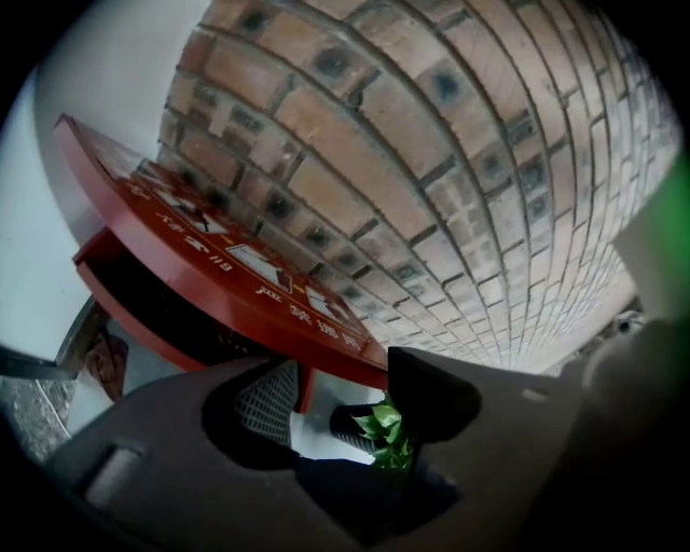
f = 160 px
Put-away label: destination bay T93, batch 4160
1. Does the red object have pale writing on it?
Yes, it does.
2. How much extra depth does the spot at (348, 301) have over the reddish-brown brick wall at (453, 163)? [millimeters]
223 millimeters
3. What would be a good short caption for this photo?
Gripper near a red object by a brick wall
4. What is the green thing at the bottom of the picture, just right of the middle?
A leafy plant
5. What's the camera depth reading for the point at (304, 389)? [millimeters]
150 millimeters
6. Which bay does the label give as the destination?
The label gives bay T93 as the destination.
